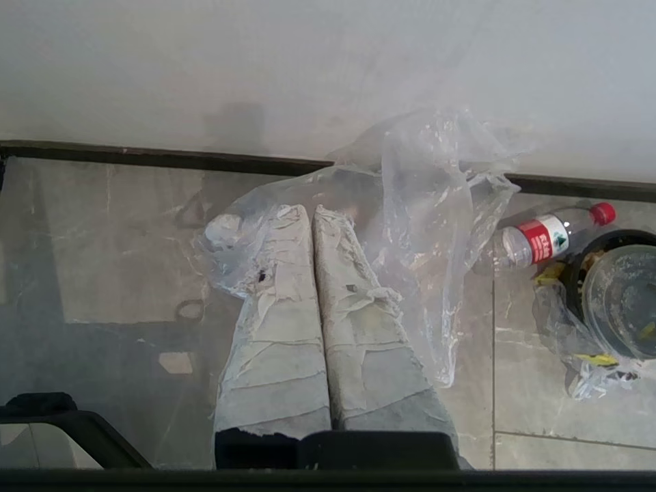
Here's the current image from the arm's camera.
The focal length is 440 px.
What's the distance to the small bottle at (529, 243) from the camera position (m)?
0.623 m
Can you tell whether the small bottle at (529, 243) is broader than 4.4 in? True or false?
false
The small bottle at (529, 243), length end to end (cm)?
18.1 cm
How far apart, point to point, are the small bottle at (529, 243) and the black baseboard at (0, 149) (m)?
0.830 m
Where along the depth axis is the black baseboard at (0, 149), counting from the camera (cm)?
72.1 cm
